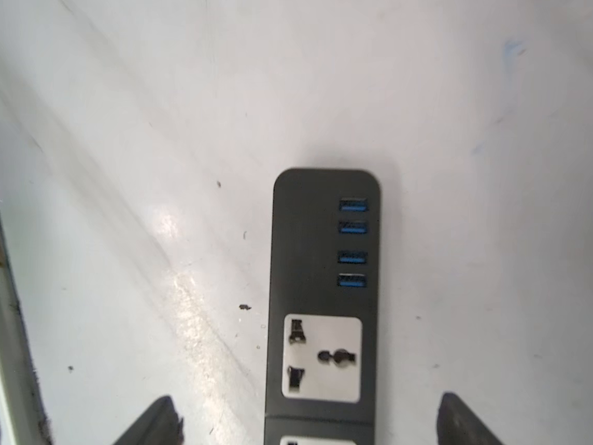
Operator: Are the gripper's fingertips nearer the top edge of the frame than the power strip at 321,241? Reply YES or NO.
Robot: NO
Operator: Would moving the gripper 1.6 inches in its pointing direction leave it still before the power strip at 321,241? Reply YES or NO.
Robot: YES
